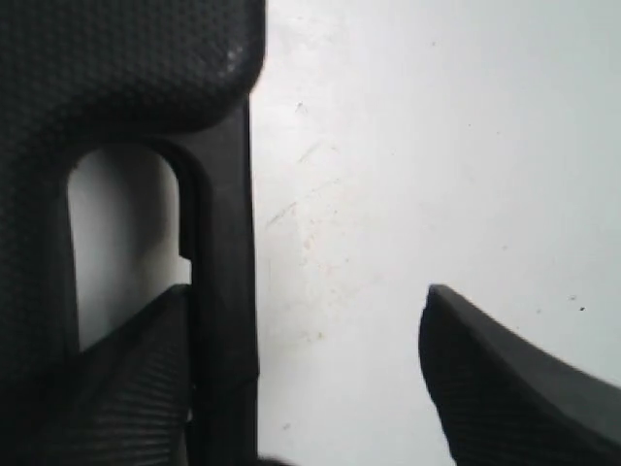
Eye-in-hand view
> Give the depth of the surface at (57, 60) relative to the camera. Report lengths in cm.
Approximately 7 centimetres
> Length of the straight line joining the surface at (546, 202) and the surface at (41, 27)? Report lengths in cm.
Approximately 19 centimetres
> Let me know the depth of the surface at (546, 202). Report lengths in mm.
Approximately 204 millimetres
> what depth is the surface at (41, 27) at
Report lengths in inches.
Approximately 3 inches
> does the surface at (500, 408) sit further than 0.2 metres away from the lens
Nope
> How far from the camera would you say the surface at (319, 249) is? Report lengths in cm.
Approximately 16 centimetres
